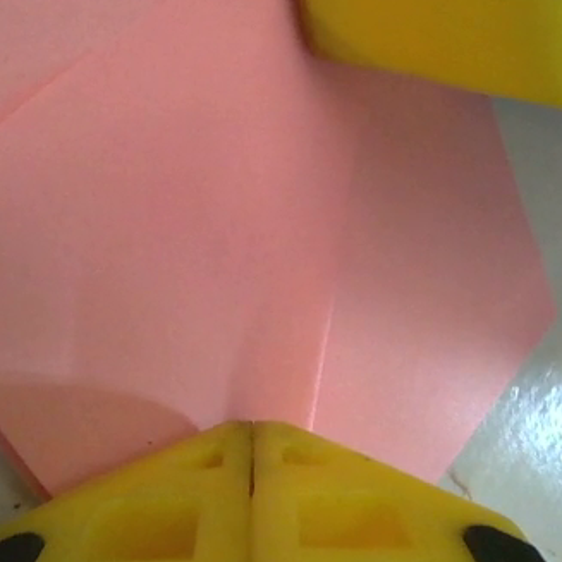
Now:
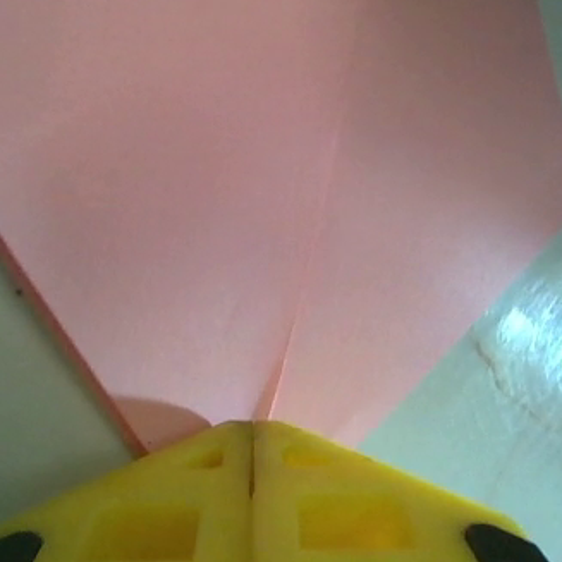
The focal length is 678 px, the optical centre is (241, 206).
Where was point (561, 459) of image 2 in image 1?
out of view
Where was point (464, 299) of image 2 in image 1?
[448, 429]
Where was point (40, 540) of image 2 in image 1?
on the gripper
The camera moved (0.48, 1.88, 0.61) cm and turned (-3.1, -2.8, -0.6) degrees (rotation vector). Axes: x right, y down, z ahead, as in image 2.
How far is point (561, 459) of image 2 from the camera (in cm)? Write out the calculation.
Same point in image 1: out of view, so can't triangulate
Estimated depth ≈ 14.8 cm
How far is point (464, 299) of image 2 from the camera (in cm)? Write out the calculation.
Same point in image 1: (448, 429)
Lens distortion: small
With the camera's turn undone = (448, 429) rotated by (3.1, 2.8, 0.6) degrees = (479, 395)
Parallax in y = 395 − 299 = 96 px
Pixels from centre = 395 − 206 = 189 px
Depth = (focal length × move down − pixels from centre × move ahead) ÷ parallax = (678 × 1.88 − 189 × 0.61) ÷ 96 = (1274.64 − 115.29) ÷ 96 = 1159.35 ÷ 96 = 12.1 cm
